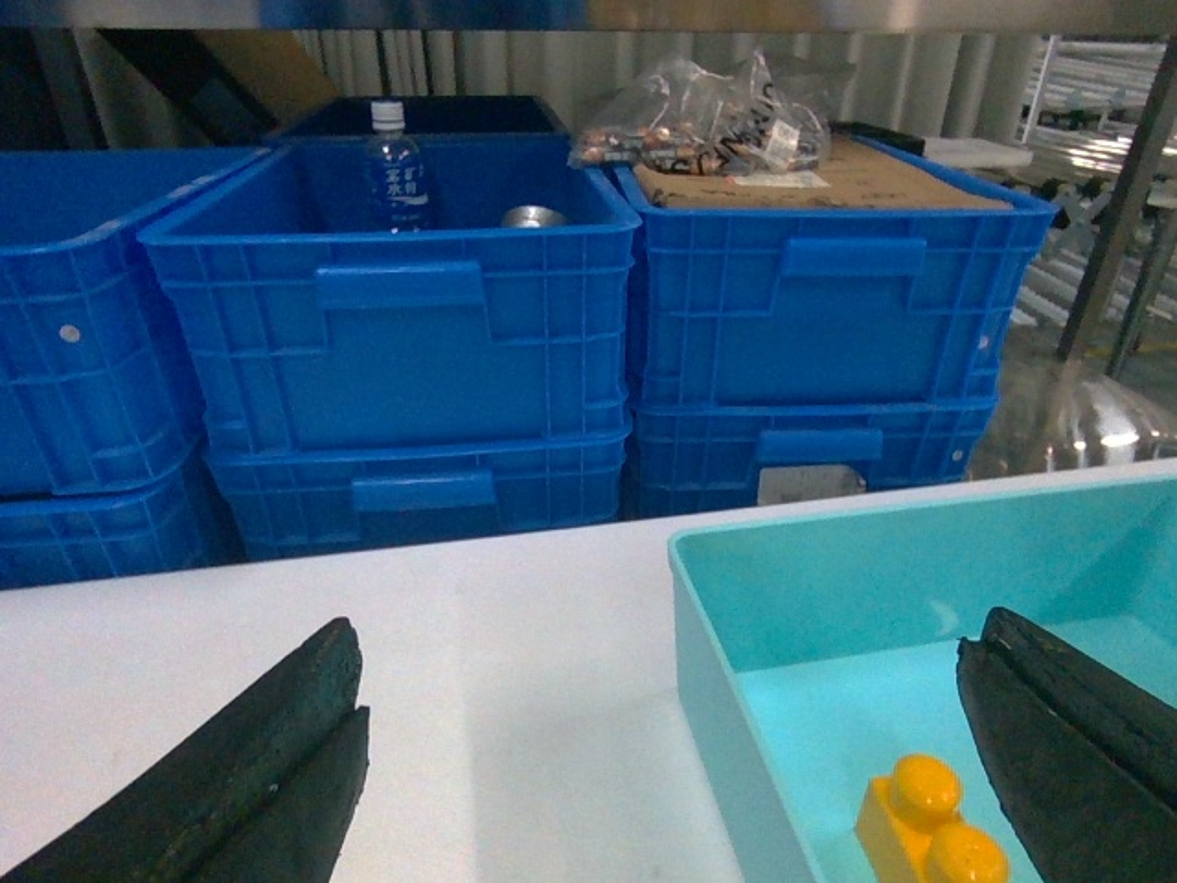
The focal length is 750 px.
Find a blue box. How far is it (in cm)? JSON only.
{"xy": [337, 332], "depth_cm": 49.4}
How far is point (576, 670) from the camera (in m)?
0.43
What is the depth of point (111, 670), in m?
0.43
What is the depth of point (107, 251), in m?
0.44
